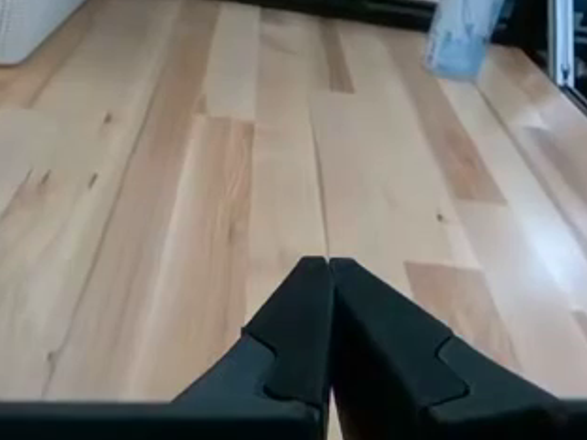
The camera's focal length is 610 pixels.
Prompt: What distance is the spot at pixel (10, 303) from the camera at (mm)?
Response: about 250 mm

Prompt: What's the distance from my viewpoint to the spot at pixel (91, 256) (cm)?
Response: about 28.0 cm

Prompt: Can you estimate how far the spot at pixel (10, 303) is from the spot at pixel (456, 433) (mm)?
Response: about 237 mm

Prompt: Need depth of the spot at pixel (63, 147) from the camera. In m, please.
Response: about 0.344 m

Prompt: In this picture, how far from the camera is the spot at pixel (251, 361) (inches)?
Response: about 2.7 in

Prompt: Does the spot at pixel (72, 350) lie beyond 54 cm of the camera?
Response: no

